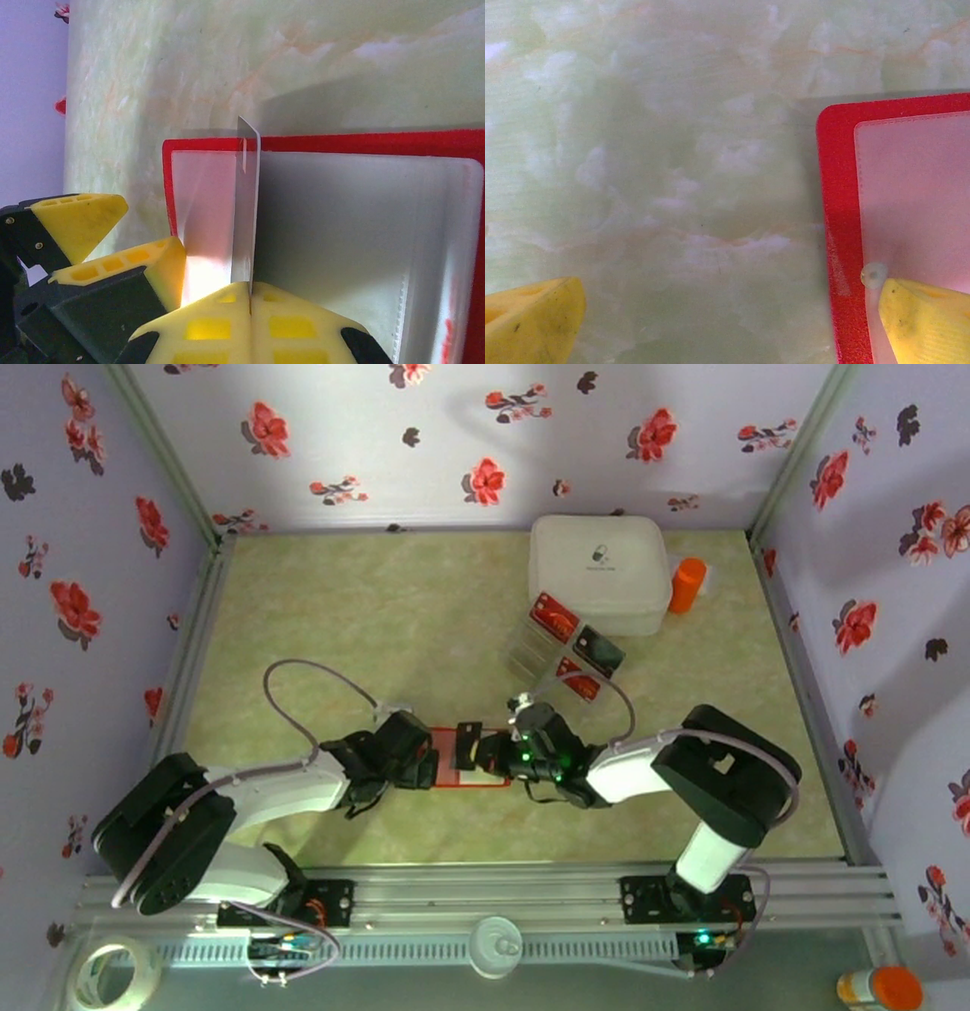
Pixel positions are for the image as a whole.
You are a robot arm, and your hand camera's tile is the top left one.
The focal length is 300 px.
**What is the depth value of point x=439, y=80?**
Around 8 centimeters

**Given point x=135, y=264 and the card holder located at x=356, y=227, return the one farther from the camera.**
Point x=135, y=264

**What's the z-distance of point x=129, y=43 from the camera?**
Around 26 centimeters

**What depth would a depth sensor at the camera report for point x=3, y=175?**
Around 51 centimeters

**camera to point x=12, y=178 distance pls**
Around 52 centimeters

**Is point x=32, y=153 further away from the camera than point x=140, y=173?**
Yes

